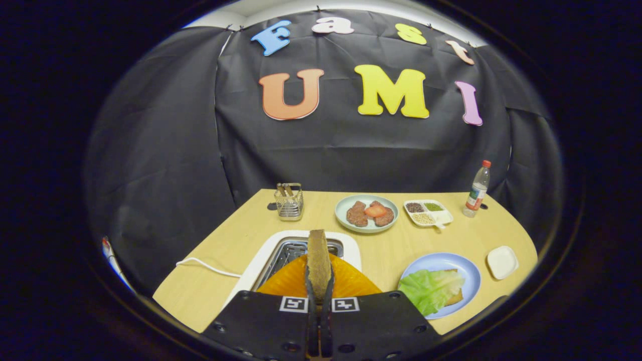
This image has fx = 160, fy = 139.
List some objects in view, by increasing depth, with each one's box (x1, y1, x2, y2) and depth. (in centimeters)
- white divided dish: [404, 200, 453, 227], 41.0 cm
- brown meat patty: [370, 201, 394, 227], 44.3 cm
- metal wire basket: [274, 183, 303, 221], 46.9 cm
- brown meat patty: [347, 201, 368, 227], 47.6 cm
- light green plate: [335, 195, 399, 233], 51.7 cm
- yellow letter: [355, 65, 429, 118], 54.8 cm
- orange letter: [258, 69, 324, 120], 66.1 cm

